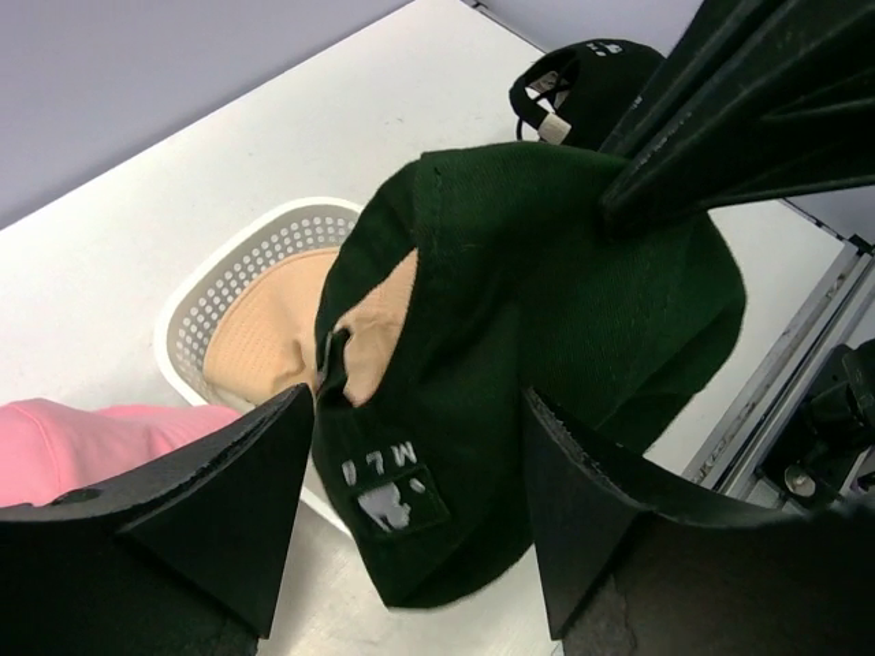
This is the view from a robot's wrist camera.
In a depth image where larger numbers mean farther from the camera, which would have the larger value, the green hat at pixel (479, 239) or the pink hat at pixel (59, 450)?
the pink hat

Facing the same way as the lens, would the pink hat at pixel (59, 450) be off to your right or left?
left

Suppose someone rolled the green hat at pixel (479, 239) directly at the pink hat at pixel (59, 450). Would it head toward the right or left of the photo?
left

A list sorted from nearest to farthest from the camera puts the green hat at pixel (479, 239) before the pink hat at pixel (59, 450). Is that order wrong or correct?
correct

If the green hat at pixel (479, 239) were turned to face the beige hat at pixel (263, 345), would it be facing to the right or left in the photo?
left

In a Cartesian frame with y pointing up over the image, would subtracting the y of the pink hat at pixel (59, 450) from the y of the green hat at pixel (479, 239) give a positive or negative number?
positive

